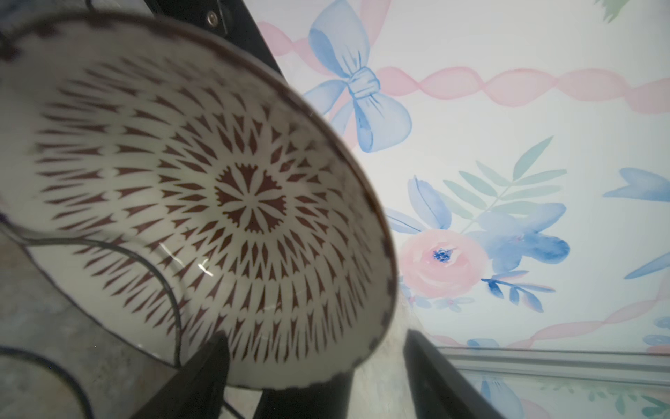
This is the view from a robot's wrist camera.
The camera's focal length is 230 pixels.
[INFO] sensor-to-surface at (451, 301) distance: 398mm
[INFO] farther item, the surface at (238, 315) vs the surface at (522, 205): the surface at (522, 205)
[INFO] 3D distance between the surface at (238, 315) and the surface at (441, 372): 82mm
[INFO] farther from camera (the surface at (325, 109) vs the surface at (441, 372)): the surface at (325, 109)
